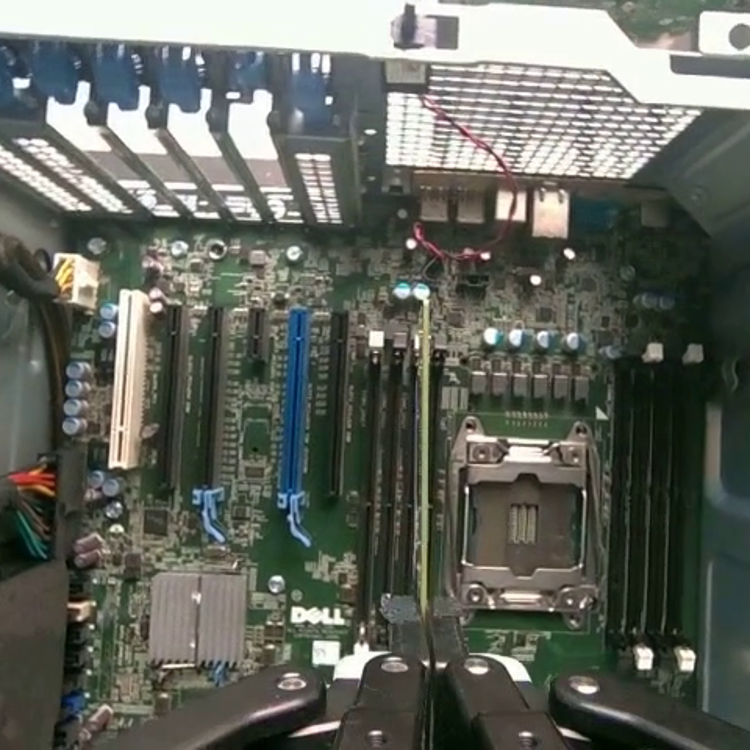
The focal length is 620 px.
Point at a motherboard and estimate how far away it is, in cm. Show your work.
Pixel: (328, 422)
Opposite edges: (89, 478), (688, 447)
Span in the image = sqrt((688 - 89)^2 + (478 - 447)^2) = 600 px
Actual span ≈ 29.9 cm
Distance = focal length * actual span / span in the image = 620 * 29.9 / 600 = 30.9 cm
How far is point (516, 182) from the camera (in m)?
0.284
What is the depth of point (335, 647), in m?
0.303
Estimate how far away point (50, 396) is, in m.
0.305
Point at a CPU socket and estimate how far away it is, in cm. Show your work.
Pixel: (521, 527)
Opposite edges: (520, 610), (525, 439)
Span in the image = sqrt((525 - 520)^2 + (610 - 439)^2) = 171 px
Actual span ≈ 8.4 cm
Distance = focal length * actual span / span in the image = 620 * 8.4 / 171 = 30.5 cm
